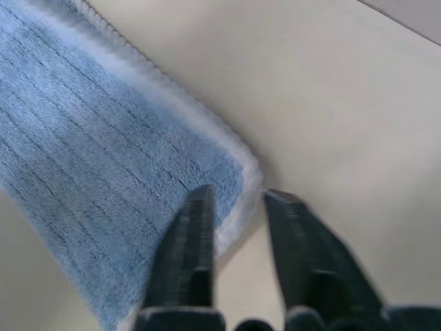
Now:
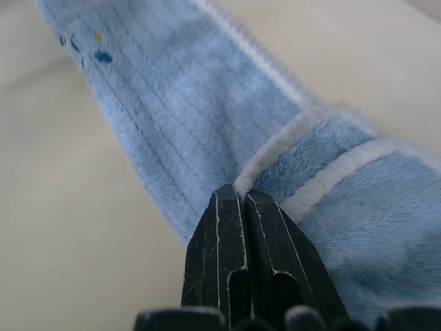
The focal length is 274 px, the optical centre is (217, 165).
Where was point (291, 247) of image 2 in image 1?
on the gripper
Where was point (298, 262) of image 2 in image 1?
on the gripper
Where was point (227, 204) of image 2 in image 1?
on the gripper
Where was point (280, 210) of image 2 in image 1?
on the gripper
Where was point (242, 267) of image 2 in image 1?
on the gripper
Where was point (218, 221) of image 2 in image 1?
on the gripper
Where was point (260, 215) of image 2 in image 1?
on the gripper
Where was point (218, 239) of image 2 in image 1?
on the gripper
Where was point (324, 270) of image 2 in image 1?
on the gripper
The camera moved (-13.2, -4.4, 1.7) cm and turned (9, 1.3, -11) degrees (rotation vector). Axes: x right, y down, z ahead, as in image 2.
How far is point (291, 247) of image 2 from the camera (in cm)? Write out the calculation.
In image 1: it moves with the camera, so can't triangulate
Depth ≈ 6.5 cm
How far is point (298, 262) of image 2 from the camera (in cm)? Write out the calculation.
In image 1: it moves with the camera, so can't triangulate
Depth ≈ 6.1 cm
